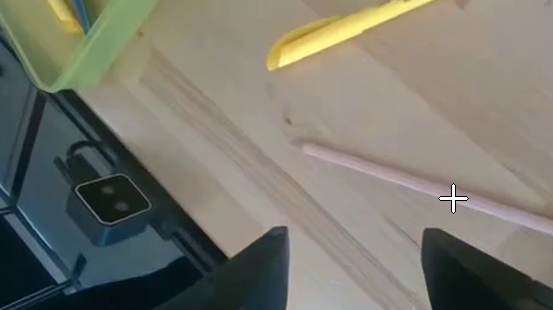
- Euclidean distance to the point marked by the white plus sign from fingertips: 12.2cm
